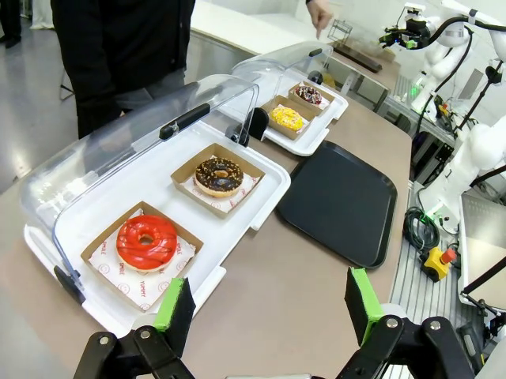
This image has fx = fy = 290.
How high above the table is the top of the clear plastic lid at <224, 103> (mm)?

204

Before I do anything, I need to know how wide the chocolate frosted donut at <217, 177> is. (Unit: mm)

93

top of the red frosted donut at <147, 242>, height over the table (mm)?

40

